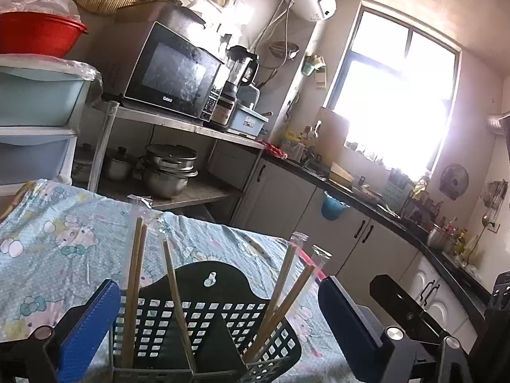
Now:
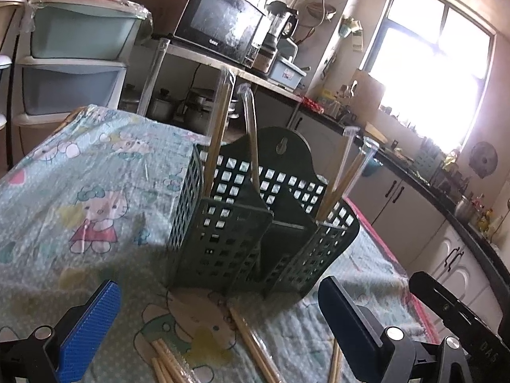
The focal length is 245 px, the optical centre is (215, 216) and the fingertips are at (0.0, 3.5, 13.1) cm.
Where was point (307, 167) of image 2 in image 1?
[242, 291]
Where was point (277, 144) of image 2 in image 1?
[205, 278]
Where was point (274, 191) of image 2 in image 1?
[207, 319]
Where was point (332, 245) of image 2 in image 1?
[271, 369]
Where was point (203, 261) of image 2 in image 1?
out of view
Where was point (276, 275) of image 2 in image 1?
out of view
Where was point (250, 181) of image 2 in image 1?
[176, 323]
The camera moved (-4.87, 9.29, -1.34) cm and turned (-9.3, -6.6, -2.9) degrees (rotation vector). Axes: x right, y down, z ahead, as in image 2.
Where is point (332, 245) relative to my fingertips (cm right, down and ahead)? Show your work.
In image 1: (271, 369)
Lens distortion: too large to triangulate
Depth by eye ≈ 23.3 cm
Right of the camera ≈ 12.2 cm
Down from the camera ≈ 2.9 cm
From the fingertips = (right, down, depth) − fingertips = (12.2, 2.9, 23.3) − (0.0, 3.5, 13.1) = (12.2, -0.6, 10.2) cm
Between the fingers? no
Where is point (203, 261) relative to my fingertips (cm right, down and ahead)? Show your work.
In image 1: out of view, so can't triangulate
Depth by eye ≈ 21.5 cm
Right of the camera = (x − centre x) × depth ÷ focal length = (203 − 215) × 21.5 ÷ 245 = -1.1 cm
Down from the camera = (y − centre y) × depth ÷ focal length = (261 − 216) × 21.5 ÷ 245 = 3.9 cm
From the fingertips = (right, down, depth) − fingertips = (-1.1, 3.9, 21.5) − (0.0, 3.5, 13.1) = (-1.1, 0.4, 8.4) cm
Between the fingers? no
